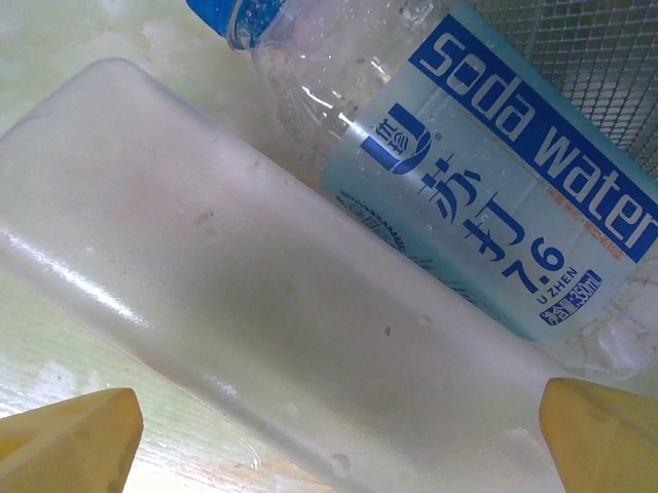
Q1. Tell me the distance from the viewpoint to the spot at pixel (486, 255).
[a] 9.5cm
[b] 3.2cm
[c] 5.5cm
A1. [a]

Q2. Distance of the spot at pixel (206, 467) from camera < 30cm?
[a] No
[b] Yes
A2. [b]

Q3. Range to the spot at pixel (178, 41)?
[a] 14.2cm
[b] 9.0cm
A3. [a]

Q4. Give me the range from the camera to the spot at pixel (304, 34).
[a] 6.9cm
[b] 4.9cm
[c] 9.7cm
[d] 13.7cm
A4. [c]

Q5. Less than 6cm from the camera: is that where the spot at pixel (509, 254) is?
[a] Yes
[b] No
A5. [b]

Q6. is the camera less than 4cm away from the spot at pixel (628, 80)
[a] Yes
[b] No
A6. [b]

